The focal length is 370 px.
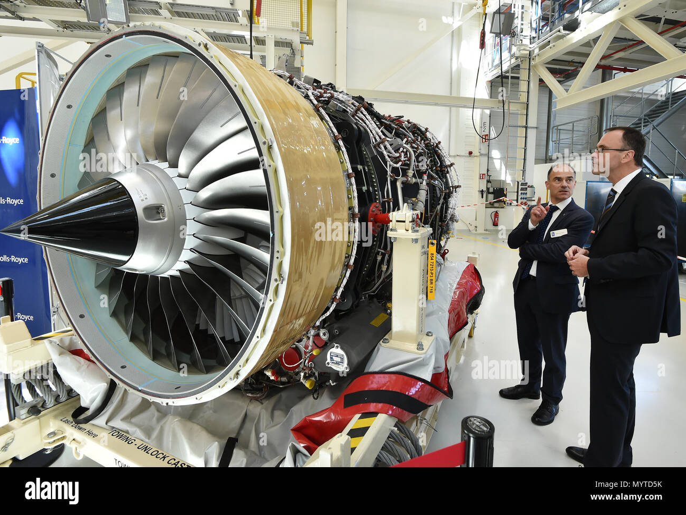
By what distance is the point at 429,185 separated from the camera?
9.16 ft

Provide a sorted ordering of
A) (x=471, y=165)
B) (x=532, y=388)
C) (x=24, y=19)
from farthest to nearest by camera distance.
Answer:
(x=471, y=165), (x=24, y=19), (x=532, y=388)

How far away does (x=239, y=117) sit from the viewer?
1.45 metres

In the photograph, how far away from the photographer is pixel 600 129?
36.3ft

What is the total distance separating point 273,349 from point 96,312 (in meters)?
0.88

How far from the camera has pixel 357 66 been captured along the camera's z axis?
964 centimetres

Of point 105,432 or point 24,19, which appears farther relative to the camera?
point 24,19

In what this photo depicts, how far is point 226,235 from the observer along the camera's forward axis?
153 cm

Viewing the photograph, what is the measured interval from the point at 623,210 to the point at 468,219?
10.5m

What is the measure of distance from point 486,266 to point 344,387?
5337 millimetres

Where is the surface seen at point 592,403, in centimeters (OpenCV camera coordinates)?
(118, 69, 176)

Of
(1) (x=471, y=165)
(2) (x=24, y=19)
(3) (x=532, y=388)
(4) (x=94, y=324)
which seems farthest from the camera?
(1) (x=471, y=165)

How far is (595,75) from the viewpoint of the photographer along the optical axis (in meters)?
11.5

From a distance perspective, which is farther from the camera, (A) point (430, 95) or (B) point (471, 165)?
(B) point (471, 165)

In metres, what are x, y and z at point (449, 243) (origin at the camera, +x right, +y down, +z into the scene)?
(2.57, -0.33, 9.00)

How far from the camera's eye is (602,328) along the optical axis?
1.69 meters

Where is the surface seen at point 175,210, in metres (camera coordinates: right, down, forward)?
(-0.61, -0.17, 1.36)

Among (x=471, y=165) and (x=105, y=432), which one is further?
(x=471, y=165)

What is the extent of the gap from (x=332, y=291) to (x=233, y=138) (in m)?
0.71

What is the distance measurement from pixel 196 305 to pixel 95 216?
65 cm

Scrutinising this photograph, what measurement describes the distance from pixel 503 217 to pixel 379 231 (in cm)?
1075

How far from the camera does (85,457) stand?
6.62ft
